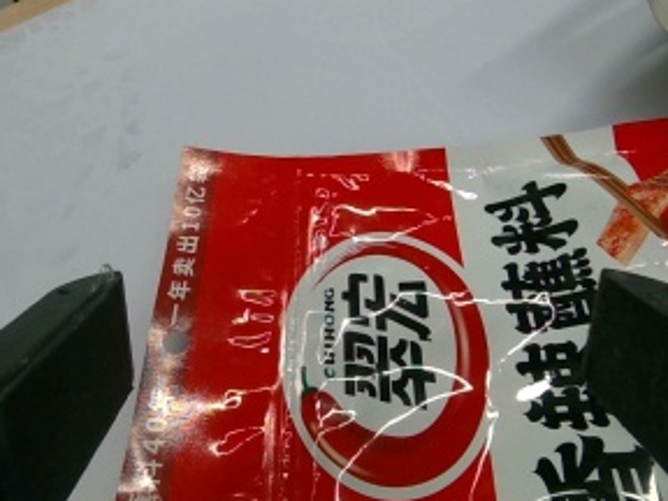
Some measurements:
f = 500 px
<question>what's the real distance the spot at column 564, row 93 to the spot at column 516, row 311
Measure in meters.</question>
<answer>0.110 meters</answer>
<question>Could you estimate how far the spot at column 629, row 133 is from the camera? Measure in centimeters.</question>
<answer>18.4 centimeters</answer>
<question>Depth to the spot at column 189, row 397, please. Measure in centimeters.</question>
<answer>15.0 centimeters</answer>
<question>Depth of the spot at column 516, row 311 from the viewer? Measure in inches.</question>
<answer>6.3 inches</answer>
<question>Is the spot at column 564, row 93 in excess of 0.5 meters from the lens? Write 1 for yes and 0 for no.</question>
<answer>0</answer>
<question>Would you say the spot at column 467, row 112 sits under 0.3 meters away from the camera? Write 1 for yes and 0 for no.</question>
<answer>1</answer>
